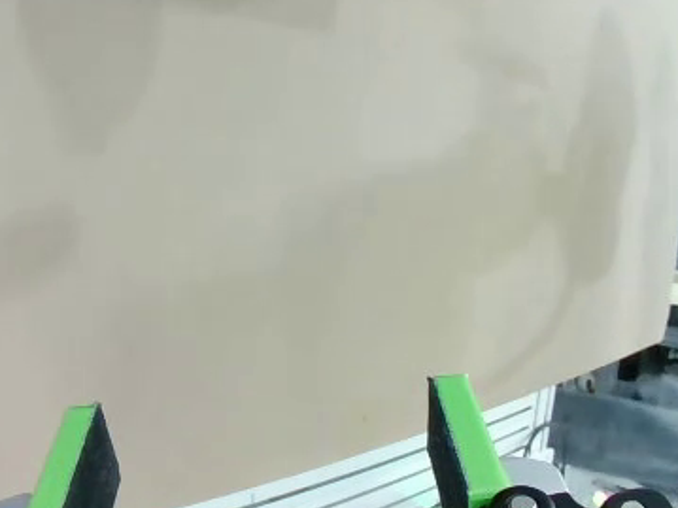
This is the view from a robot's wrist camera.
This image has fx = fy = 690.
Which one's further back, the surface at (272, 214) or the surface at (580, 136)? Answer: the surface at (580, 136)
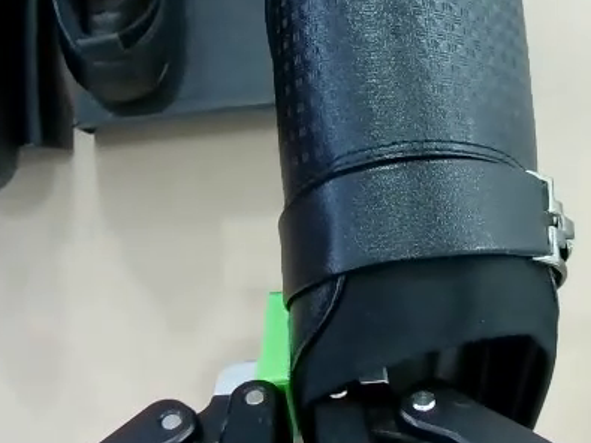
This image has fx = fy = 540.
Which one's further back, the black shoe at (406, 75) or the surface at (581, 268)? Answer: the surface at (581, 268)
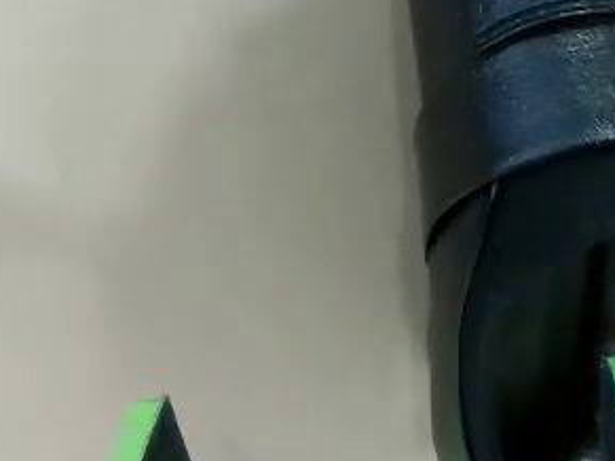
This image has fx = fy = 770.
Which one's further back, the lone shoe at (578, 37) or the surface at (41, 17)? Answer: the surface at (41, 17)
